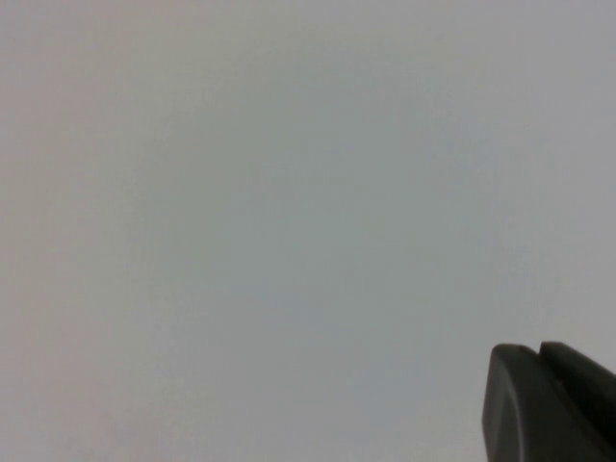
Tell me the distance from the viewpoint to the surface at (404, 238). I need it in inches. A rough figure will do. 13 in
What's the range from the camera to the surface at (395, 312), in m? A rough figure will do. 0.34 m
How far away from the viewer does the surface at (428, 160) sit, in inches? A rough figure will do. 13 in
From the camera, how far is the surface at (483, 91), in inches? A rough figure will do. 13 in
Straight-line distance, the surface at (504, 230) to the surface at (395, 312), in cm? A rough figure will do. 8 cm
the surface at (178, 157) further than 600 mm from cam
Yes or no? no
